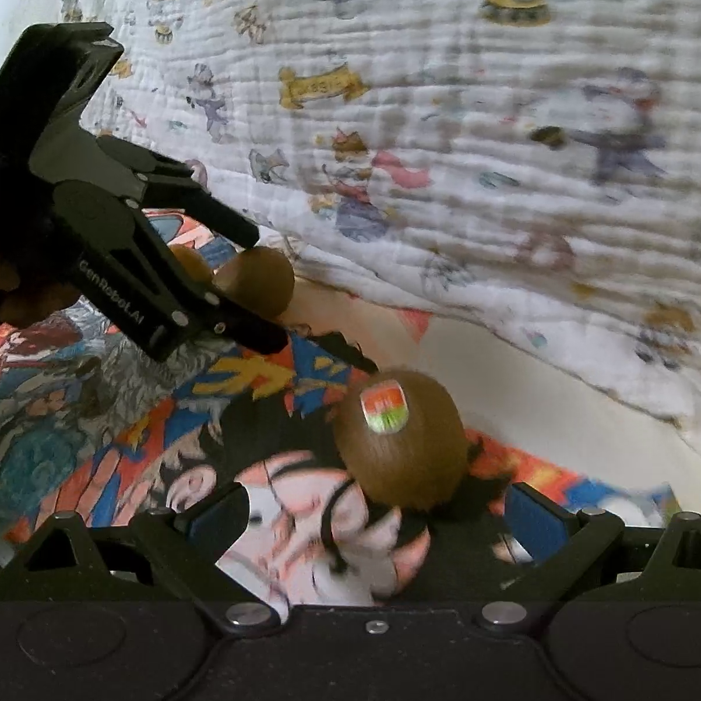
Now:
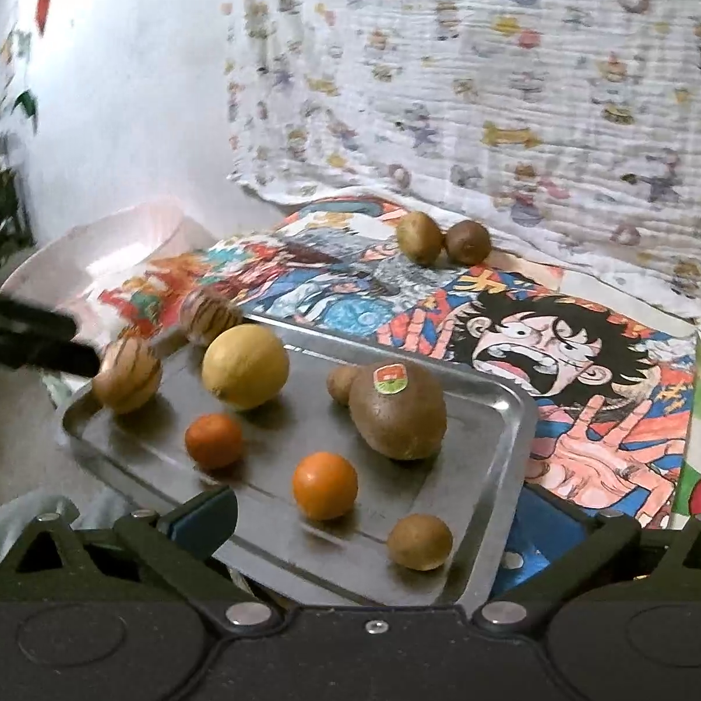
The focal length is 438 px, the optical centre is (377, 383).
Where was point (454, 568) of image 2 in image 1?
out of view
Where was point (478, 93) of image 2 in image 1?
[267, 25]
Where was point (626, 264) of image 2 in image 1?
[551, 304]
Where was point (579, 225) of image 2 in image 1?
[454, 235]
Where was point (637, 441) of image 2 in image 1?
out of view
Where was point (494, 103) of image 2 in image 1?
[292, 34]
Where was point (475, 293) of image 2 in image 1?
[223, 402]
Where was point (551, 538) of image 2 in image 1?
on the gripper
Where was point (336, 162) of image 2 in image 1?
hidden
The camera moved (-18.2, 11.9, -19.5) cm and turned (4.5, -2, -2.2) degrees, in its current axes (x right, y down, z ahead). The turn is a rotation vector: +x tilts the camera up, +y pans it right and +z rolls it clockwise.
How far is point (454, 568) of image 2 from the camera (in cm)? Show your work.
In image 1: out of view, so can't triangulate
Depth by eye ≈ 19.7 cm
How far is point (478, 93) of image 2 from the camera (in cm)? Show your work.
In image 1: (267, 25)
Lens distortion: too large to triangulate
Depth by eye ≈ 43.7 cm
